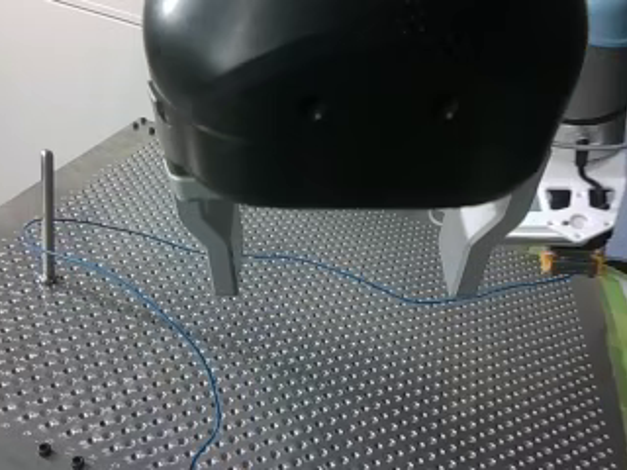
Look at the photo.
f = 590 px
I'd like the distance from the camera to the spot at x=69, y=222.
roughly 75.1 cm
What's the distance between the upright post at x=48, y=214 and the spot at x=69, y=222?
roughly 15.2 cm
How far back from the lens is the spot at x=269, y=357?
roughly 63.0 cm
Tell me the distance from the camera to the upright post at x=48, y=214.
roughly 60.5 cm
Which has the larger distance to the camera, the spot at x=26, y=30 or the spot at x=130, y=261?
the spot at x=26, y=30
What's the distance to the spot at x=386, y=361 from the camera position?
roughly 67.0 cm
